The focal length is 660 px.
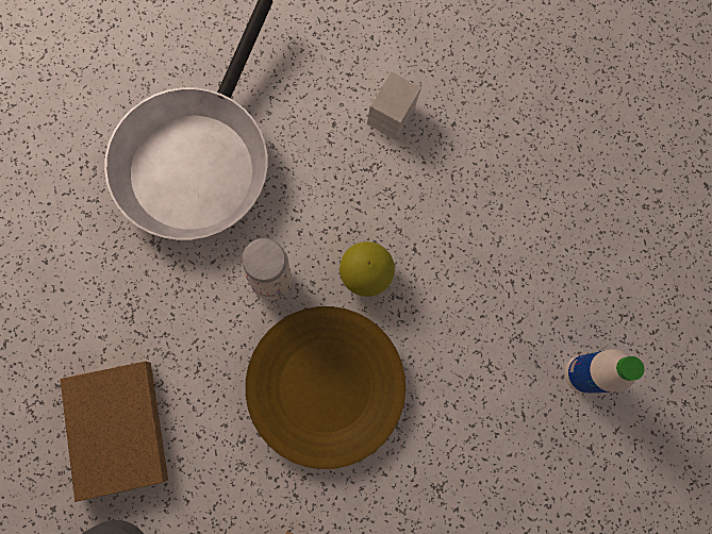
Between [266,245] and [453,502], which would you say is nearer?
[266,245]

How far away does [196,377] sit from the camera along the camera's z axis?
37.79 inches

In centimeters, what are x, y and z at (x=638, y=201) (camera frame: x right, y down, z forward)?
(44.6, -10.4, 105.7)

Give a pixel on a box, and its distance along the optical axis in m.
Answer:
(113, 431), 0.906 m

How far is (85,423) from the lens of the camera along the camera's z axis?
0.906 metres

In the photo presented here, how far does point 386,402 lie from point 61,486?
1.541ft

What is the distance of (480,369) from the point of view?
3.236 ft

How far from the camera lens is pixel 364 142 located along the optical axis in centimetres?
105.1

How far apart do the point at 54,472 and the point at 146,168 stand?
1.511 ft

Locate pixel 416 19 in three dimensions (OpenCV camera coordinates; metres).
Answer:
(0.101, -0.411, 1.102)

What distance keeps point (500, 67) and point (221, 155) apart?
477 millimetres

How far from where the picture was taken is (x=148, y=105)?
1003 millimetres

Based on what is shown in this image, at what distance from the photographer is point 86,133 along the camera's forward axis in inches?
40.44

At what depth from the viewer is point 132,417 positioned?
0.912 meters

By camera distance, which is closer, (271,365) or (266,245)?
(266,245)

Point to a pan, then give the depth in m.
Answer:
(191, 154), 1.026 m

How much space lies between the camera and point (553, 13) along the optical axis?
44.05 inches

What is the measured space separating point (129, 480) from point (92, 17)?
0.726 m

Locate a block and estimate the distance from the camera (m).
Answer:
(393, 105), 0.996 m
